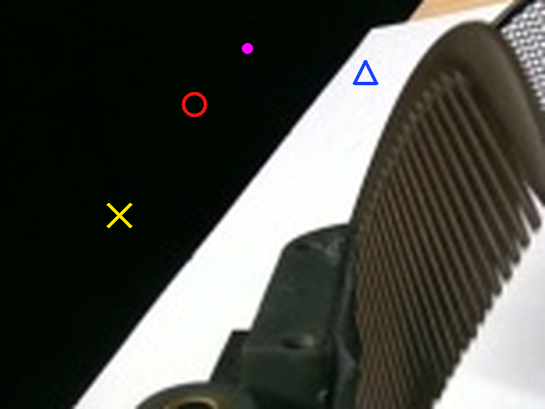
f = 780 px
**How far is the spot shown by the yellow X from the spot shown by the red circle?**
0.7 feet

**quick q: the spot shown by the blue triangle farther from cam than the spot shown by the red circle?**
No

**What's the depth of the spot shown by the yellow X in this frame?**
4.3 feet

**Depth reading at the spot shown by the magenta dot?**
4.7 feet

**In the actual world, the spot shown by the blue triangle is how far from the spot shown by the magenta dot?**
2.8 feet

